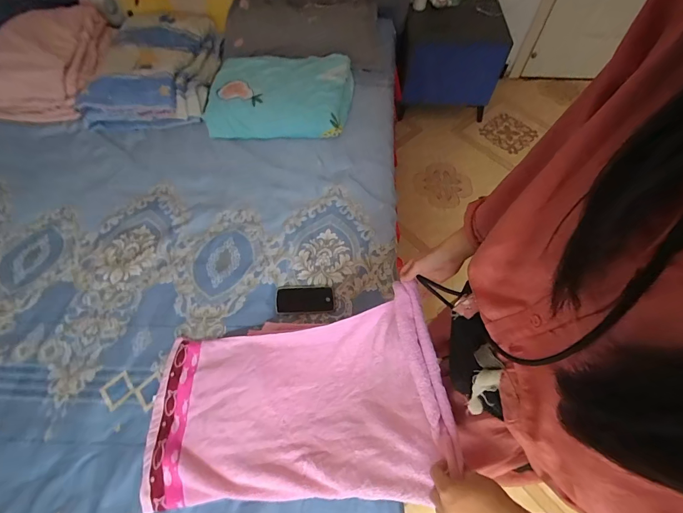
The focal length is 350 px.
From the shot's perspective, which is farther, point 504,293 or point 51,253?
point 51,253

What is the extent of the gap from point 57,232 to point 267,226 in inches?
29.45

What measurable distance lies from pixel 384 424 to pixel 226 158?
44.76 inches

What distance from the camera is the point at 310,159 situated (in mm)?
1293

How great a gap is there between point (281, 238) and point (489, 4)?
194.6cm

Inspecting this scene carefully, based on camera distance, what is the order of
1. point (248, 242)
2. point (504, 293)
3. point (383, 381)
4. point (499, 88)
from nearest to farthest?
1. point (504, 293)
2. point (383, 381)
3. point (248, 242)
4. point (499, 88)

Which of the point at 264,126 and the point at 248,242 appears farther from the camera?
the point at 264,126

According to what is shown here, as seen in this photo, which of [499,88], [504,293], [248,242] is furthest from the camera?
[499,88]

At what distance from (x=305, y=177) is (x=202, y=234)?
1.353ft

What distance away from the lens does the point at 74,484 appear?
0.793 metres

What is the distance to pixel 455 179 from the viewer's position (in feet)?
6.462

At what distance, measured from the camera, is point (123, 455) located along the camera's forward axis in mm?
811

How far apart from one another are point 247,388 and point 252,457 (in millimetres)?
150

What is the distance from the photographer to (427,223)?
179.9 centimetres

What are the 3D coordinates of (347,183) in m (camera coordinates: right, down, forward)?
(0.022, -0.261, 1.232)

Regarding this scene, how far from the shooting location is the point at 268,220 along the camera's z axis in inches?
45.30

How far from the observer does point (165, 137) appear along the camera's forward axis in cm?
143.7

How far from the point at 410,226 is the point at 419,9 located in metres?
1.358

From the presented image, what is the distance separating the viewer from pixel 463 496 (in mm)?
446

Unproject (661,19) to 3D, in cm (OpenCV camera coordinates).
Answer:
(20.4, -15.2, 21.9)

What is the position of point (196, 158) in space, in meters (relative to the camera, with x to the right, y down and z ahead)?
(-0.578, -0.390, 1.367)

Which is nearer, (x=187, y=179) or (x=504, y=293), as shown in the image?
(x=504, y=293)

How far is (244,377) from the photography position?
863 mm
